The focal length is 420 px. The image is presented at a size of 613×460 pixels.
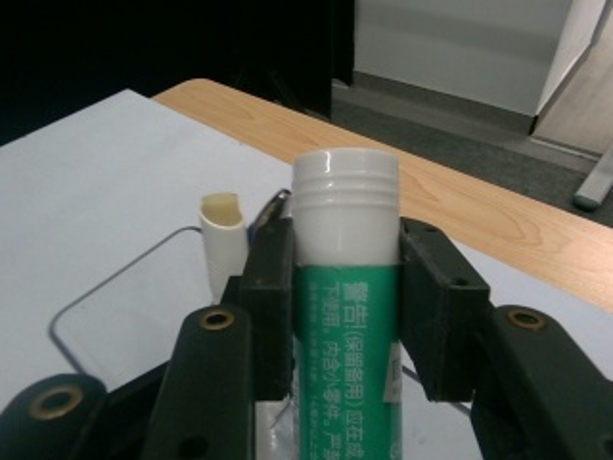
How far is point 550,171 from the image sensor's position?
1308mm

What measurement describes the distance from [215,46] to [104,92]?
1.353ft

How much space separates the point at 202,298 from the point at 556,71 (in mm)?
1638

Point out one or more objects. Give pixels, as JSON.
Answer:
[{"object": "green-labelled tube", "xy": [343, 317]}]

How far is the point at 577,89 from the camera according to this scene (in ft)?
5.478

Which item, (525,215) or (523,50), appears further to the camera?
(523,50)

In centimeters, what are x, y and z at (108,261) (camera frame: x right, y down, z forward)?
(-14.0, 2.2, 29.4)

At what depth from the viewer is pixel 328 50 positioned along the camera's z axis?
1.292 metres

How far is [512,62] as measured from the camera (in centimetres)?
138.5

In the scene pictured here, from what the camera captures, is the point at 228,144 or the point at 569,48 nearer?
the point at 228,144

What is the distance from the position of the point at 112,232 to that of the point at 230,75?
3.778 ft

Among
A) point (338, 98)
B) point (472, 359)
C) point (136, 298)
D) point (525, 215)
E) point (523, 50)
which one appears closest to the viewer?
point (472, 359)

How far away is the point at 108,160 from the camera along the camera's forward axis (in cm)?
38.7

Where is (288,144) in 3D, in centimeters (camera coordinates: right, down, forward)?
(-1.8, -8.6, 42.1)

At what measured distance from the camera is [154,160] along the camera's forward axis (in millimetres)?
382

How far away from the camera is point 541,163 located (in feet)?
4.407

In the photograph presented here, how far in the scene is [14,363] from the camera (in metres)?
0.240

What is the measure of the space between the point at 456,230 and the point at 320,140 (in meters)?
0.170
